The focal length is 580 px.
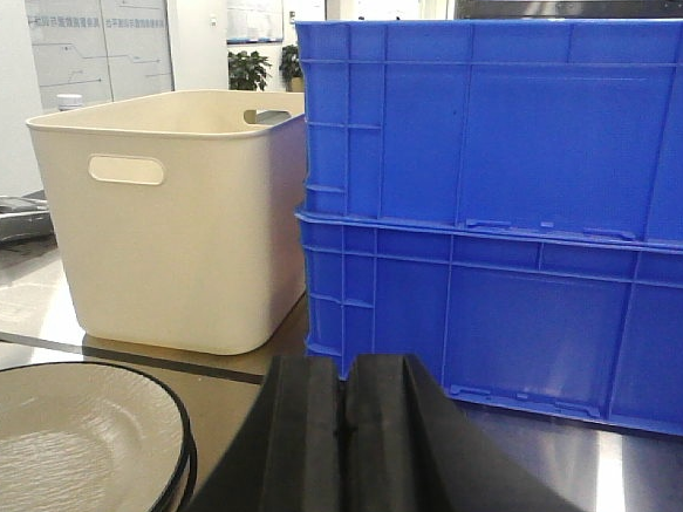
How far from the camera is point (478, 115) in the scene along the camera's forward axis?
439 mm

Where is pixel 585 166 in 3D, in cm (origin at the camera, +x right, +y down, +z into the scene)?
(18.1, -6.6, 43.2)

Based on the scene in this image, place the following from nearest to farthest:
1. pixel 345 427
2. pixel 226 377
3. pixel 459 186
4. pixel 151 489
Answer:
pixel 345 427 → pixel 151 489 → pixel 459 186 → pixel 226 377

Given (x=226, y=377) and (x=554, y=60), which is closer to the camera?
(x=554, y=60)

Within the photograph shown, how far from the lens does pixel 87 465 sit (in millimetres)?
381

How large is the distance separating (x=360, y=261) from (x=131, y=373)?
0.674ft

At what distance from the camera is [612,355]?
479 millimetres

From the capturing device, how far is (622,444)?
0.473 meters

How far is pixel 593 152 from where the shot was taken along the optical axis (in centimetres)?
42.7

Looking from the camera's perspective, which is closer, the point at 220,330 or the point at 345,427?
the point at 345,427

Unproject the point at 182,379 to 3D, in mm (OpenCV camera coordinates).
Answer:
(-151, 117, 554)

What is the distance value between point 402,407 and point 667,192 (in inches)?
15.76

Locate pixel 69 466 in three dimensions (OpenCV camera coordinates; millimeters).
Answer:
(-176, 136, 380)

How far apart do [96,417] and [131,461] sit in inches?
2.55

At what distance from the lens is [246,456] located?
0.280ft

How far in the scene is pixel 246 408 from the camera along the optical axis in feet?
1.675

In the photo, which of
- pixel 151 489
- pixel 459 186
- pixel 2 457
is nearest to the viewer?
pixel 151 489

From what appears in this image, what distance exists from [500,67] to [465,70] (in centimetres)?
2.5

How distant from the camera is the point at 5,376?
43.9 centimetres

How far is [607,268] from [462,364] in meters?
0.148

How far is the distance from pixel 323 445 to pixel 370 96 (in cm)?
40.0

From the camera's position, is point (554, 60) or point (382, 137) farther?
point (382, 137)

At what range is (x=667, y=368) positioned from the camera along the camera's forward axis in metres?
0.470
